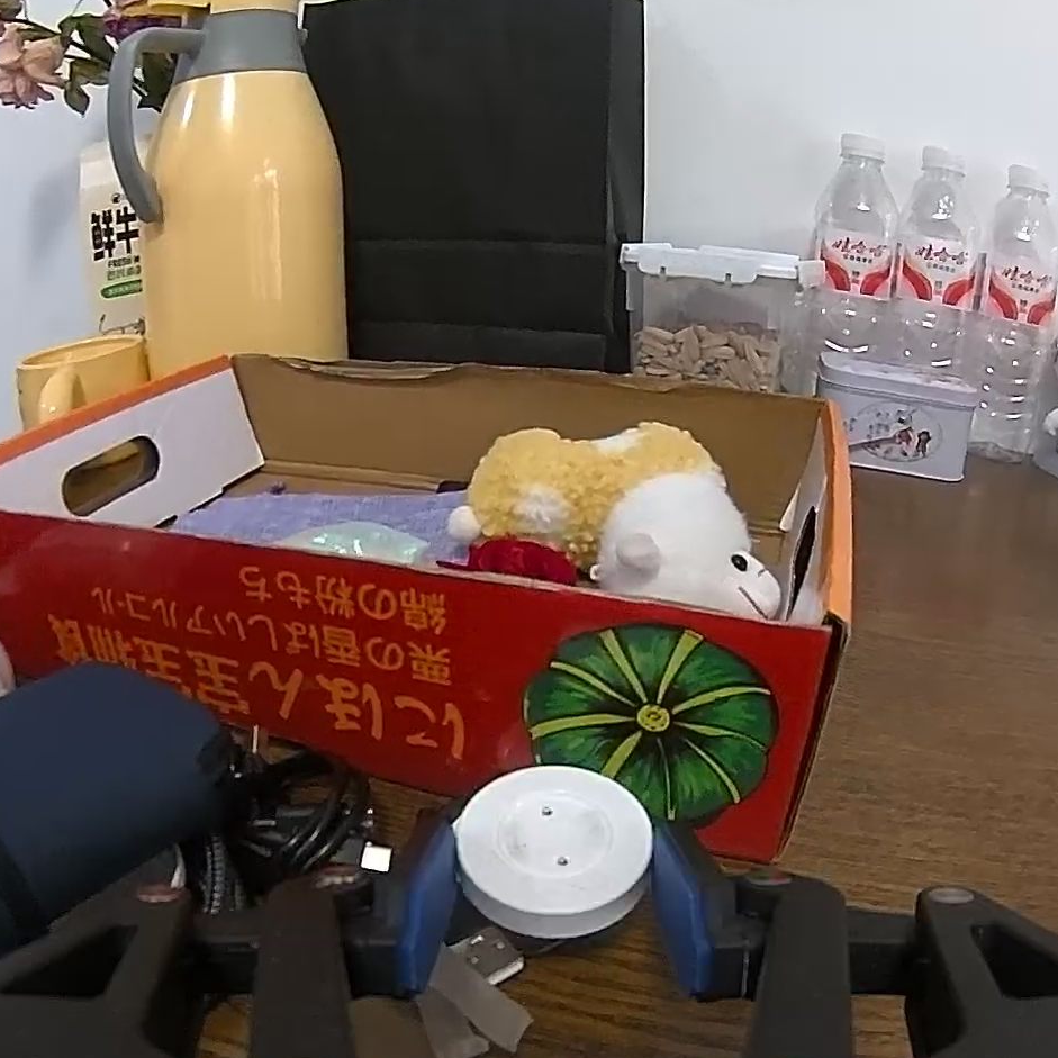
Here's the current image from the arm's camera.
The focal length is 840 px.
Which of the white round disc or the yellow-and-white plush toy could the wrist camera touch with a shorter straight move?

the white round disc

Which of the yellow-and-white plush toy or the white round disc could a straight wire from the camera reach using the shorter length?

the white round disc

